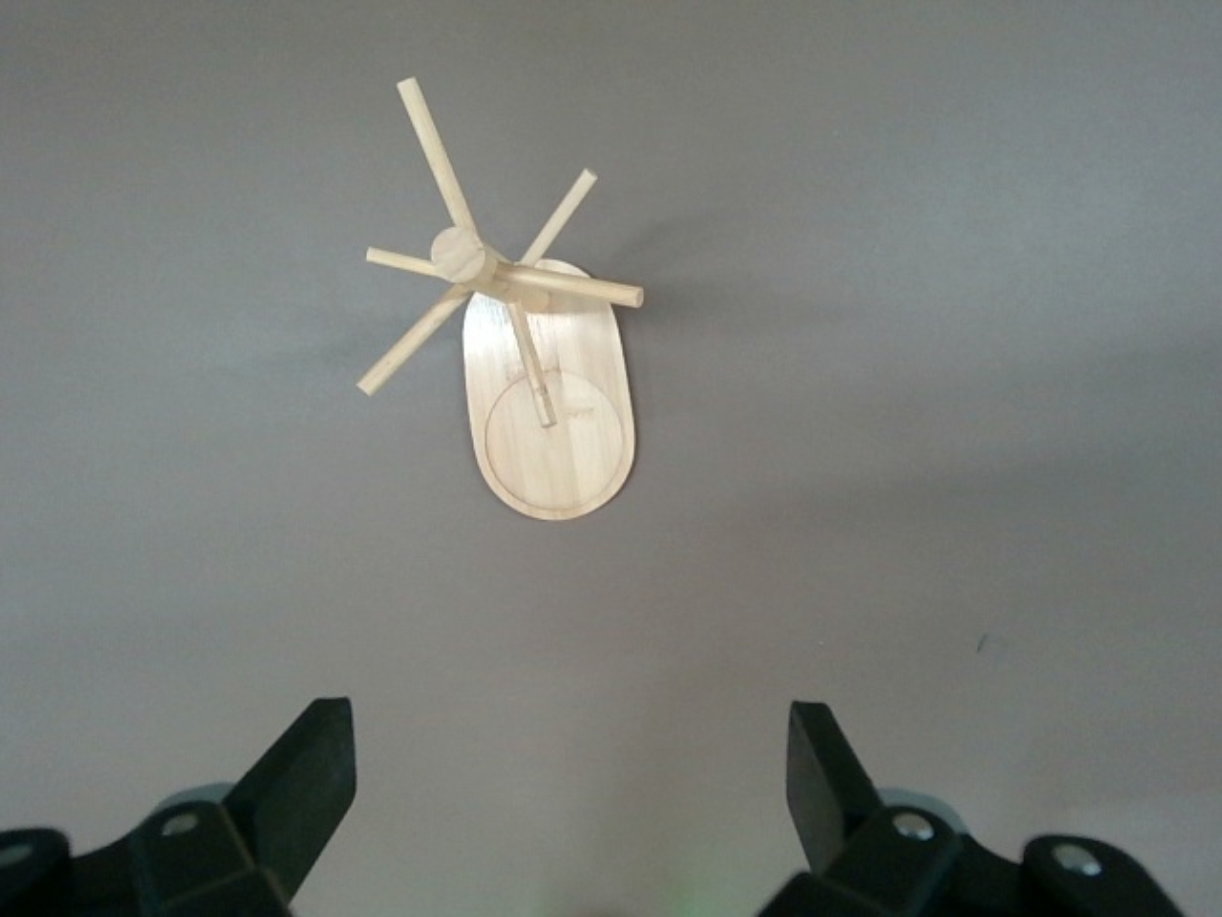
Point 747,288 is 0.0 centimeters above the table.
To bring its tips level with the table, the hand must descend 48.3 centimeters.
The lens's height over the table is 63.5 centimeters.
